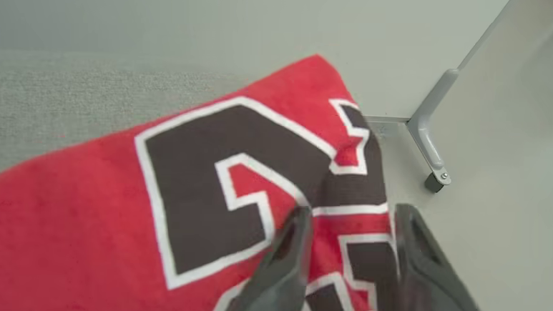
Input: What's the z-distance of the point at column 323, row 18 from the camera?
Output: Looks like 0.618 m.
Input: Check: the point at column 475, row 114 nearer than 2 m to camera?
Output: yes
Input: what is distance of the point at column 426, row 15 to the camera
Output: Approximately 0.655 m.
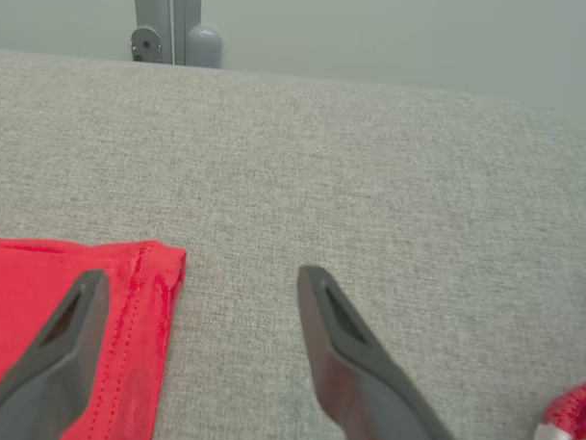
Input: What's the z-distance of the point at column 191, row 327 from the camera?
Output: Looks like 0.155 m.
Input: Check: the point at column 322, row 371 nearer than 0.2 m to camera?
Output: yes
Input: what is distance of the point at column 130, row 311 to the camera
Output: Approximately 0.146 m.
